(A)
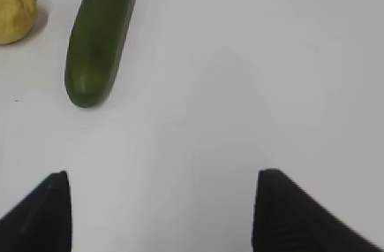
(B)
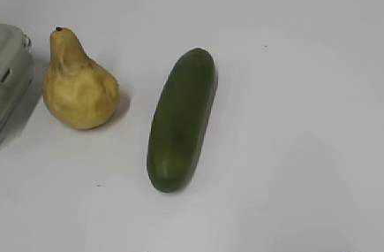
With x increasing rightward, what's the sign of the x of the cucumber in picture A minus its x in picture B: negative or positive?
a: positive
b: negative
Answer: b: negative
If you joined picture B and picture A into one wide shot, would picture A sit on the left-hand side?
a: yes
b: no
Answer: b: no
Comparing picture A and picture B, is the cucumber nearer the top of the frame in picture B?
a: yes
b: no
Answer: b: no
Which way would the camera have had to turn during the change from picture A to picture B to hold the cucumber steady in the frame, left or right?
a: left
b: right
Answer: b: right
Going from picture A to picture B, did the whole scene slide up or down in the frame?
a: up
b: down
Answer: b: down
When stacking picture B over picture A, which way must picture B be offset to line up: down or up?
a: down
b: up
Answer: b: up
